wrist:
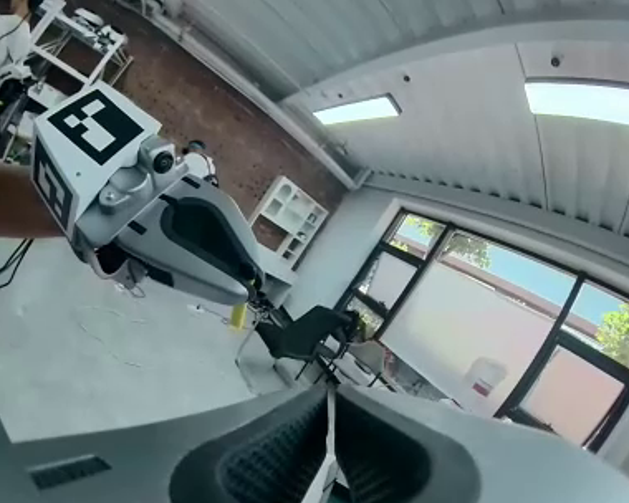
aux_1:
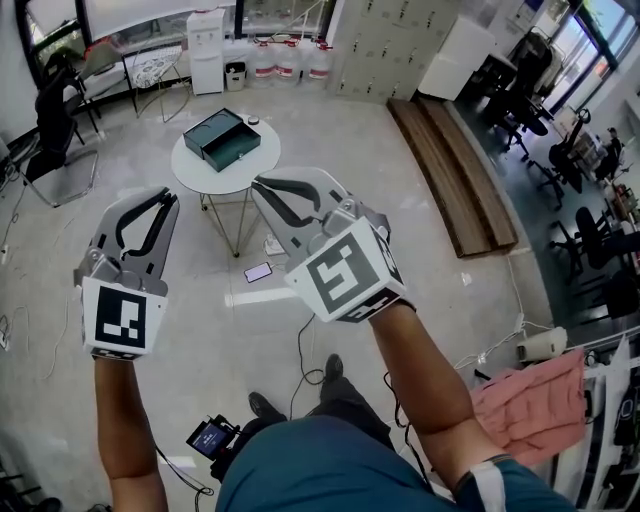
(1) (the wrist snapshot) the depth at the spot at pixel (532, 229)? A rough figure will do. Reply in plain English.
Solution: Approximately 6 feet.
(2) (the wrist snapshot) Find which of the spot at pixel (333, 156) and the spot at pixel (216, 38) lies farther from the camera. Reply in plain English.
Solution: The spot at pixel (333, 156) is the farther one.
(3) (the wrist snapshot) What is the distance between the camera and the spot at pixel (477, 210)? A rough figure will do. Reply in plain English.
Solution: I'd estimate 8 feet.
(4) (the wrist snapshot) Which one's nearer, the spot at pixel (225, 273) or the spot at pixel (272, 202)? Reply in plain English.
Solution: Looks like the spot at pixel (225, 273).
